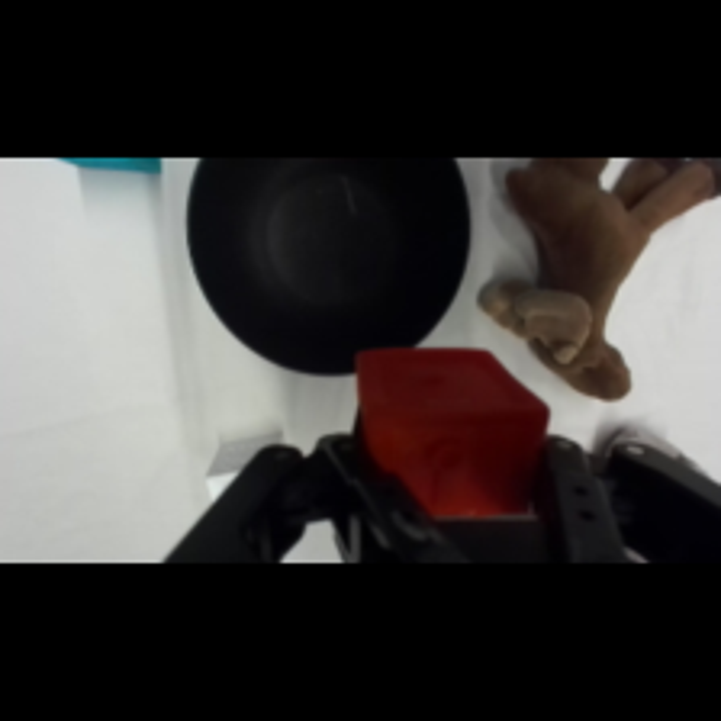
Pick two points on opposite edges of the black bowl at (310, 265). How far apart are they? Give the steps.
Actual size ≈ 17.6 cm
Opposite edges: (194, 267), (465, 267)
Size in pixels = 465 − 194 = 271 px
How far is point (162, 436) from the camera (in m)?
0.337
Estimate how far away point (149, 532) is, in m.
0.360
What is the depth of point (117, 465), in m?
0.341
